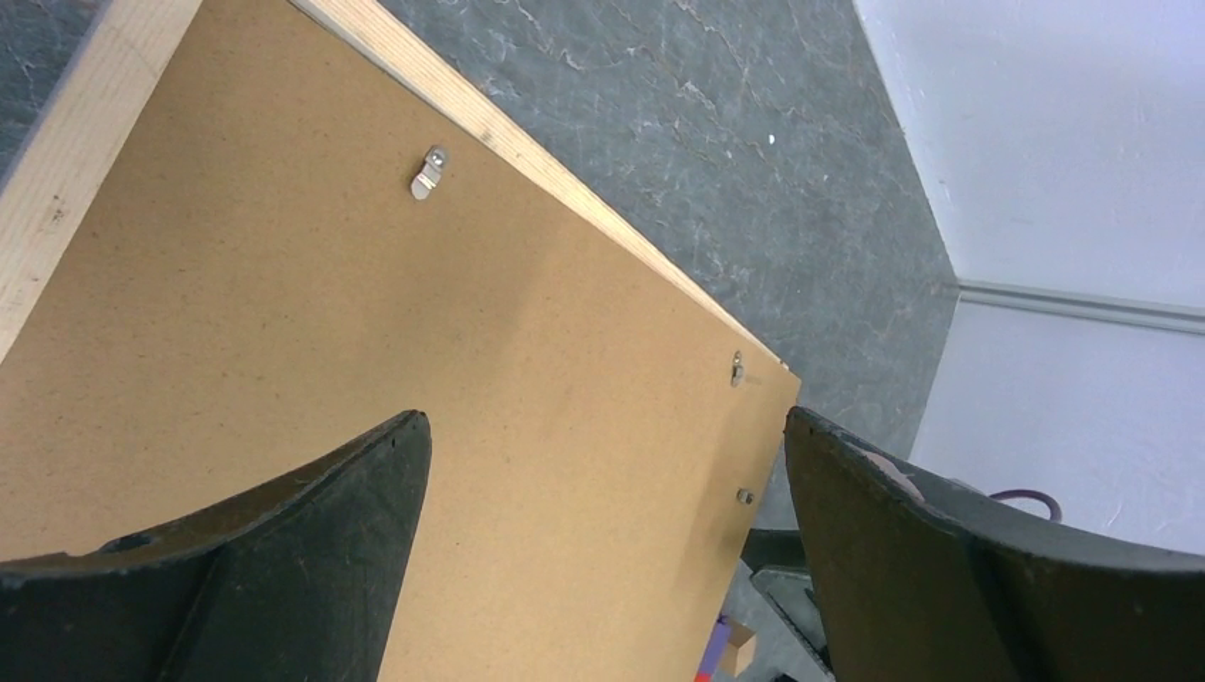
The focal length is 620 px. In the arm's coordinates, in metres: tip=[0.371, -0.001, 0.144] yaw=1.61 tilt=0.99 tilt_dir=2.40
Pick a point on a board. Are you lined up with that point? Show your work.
Board: pixel (355, 326)
Where the gripper would land if lowered vertically: (360, 337)
Gap right in the picture: about -0.001 m
Gap up in the picture: about 0.005 m
Picture right, in the arm's axes = (cos(yaw), sin(yaw)) = (cos(1.61), sin(1.61)) = (-0.039, 0.999)
Picture up, in the arm's axes = (-sin(yaw), cos(yaw)) = (-0.999, -0.039)
Move = gap right * picture right + gap up * picture up = -0.001 * (-0.039, 0.999) + 0.005 * (-0.999, -0.039) = (-0.005, -0.001) m
New position = tip + move = (0.371, -0.001) + (-0.005, -0.001) = (0.366, -0.002) m
Distance to move = sqrt((-0.005)^2 + (-0.001)^2) = 0.005 m
Lined up (within 0.02 m)? 0.005 < 0.02, so yes
